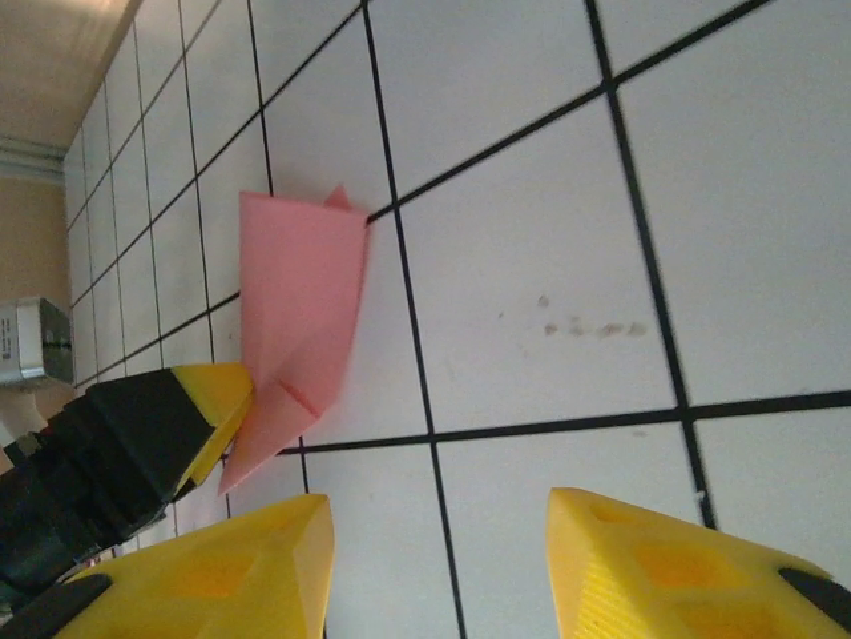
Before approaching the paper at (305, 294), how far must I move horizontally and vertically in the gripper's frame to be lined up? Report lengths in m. Shift 0.066 metres to the left and 0.037 metres down.
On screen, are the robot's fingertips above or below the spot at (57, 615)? In the image, the robot's fingertips are above the spot at (57, 615).
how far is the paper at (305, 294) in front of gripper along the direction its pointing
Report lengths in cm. Approx. 18.7 centimetres.
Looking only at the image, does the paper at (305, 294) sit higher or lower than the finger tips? The paper at (305, 294) is higher in the image.
